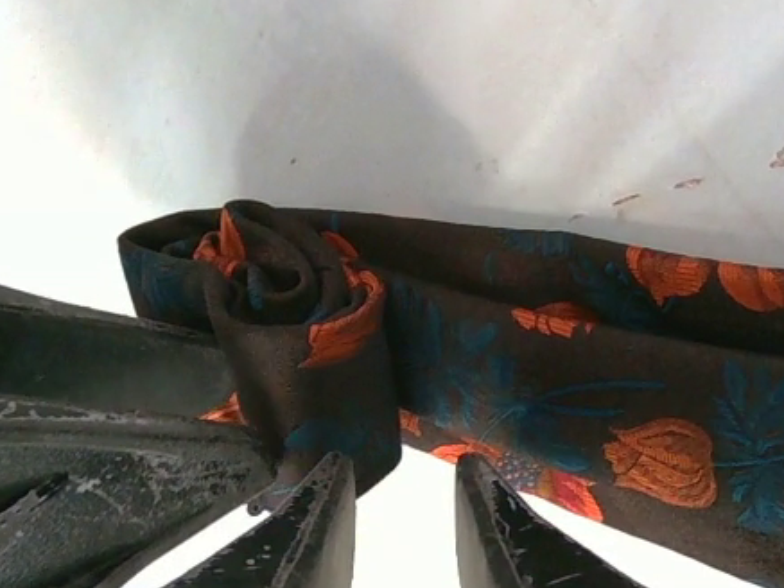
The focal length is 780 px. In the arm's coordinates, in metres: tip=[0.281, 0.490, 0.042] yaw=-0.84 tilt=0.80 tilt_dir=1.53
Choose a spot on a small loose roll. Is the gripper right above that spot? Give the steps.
Small loose roll: at (284, 293)
Spot straight below the gripper: (450, 435)
Gap right in the picture ≈ -0.029 m
Gap up in the picture ≈ 0.031 m
Picture right, in the arm's axes = (cos(yaw), sin(yaw)) = (cos(-0.84), sin(-0.84)) = (0.667, -0.745)
Picture up, in the arm's axes = (-sin(yaw), cos(yaw)) = (0.745, 0.667)
Move = gap right × picture right + gap up × picture up = -0.029 × (0.667, -0.745) + 0.031 × (0.745, 0.667) = (0.004, 0.042) m
Target = tip + move = (0.281, 0.490) + (0.004, 0.042) = (0.285, 0.532) m
Length of the move = √(0.004² + 0.042²) = 0.042 m
Lined up (within 0.02 m)? 0.042 ≥ 0.02, so no
